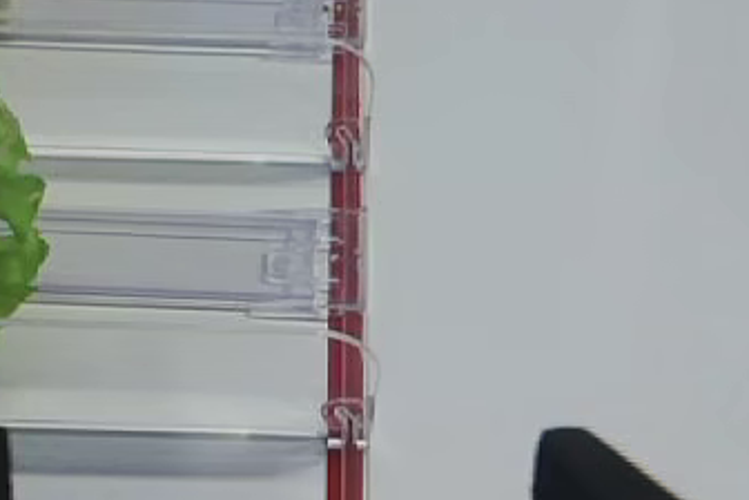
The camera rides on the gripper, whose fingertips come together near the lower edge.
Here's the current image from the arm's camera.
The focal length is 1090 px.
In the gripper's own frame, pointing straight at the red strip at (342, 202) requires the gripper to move down.
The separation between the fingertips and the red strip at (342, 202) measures 0.248 m.
